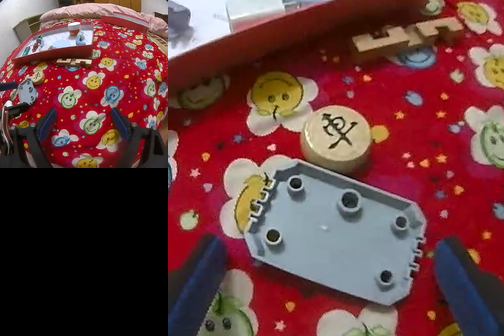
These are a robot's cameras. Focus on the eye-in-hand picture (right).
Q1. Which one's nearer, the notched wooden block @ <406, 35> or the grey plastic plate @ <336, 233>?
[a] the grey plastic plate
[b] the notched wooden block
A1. a

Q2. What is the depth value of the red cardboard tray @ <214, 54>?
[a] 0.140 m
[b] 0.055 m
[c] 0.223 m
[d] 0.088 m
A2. a

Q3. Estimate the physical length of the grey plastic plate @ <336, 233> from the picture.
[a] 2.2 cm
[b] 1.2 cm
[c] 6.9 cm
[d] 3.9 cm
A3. c

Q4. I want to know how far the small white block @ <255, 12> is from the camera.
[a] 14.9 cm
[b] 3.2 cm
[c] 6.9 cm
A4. a

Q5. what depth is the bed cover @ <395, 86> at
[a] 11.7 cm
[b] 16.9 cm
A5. b

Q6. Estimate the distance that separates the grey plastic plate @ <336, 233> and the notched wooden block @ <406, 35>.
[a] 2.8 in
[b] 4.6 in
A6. b

